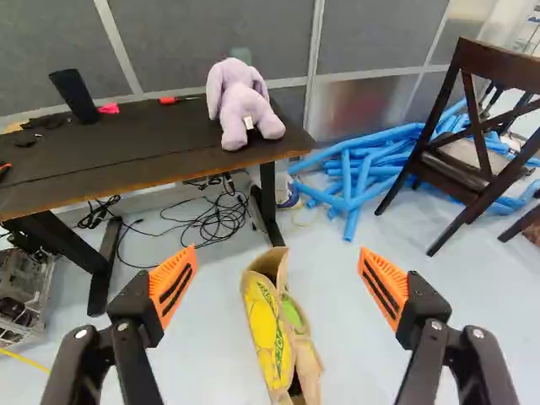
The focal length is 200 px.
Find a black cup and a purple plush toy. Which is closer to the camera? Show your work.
Black cup: pixel (77, 94), depth ~ 66.1 cm
Purple plush toy: pixel (243, 106), depth ~ 56.7 cm
Comparison: 56.7 < 66.1
Closer to the camera: purple plush toy
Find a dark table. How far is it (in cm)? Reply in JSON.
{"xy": [126, 163], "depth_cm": 57.1}
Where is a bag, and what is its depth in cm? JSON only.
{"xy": [267, 324], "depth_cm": 72.3}
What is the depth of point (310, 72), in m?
1.140
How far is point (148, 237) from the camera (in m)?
1.175
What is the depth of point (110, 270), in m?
1.012
